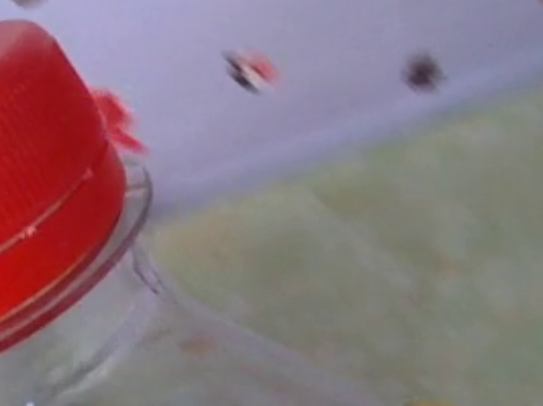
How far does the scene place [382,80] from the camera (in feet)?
2.28

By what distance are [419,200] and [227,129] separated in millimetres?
188

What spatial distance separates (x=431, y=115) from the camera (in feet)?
2.28

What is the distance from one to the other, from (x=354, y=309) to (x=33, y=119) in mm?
563

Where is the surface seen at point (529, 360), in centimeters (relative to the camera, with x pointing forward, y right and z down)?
(54.1, 16.4, 10.0)

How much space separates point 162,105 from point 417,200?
0.765 feet

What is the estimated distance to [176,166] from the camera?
759 millimetres

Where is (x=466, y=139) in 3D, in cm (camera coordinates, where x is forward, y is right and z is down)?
(66.1, 15.6, -5.2)

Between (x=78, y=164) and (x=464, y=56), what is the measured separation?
64.8 centimetres

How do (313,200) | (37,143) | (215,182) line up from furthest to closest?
(215,182) → (313,200) → (37,143)

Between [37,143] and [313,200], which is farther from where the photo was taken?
[313,200]

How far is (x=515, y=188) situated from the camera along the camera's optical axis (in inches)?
24.24

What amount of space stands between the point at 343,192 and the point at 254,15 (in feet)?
0.55

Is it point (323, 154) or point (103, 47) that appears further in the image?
point (323, 154)

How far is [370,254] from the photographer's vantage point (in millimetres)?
638

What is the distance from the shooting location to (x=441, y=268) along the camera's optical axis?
0.60 m

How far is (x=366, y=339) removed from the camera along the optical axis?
59.9 cm

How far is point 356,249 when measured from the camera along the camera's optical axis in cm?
64.7

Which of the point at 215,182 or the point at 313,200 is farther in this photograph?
the point at 215,182

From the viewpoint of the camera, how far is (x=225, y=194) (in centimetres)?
74.9

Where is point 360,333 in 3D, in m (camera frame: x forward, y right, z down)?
(0.602, 0.063, 0.094)

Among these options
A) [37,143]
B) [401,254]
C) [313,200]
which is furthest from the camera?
[313,200]
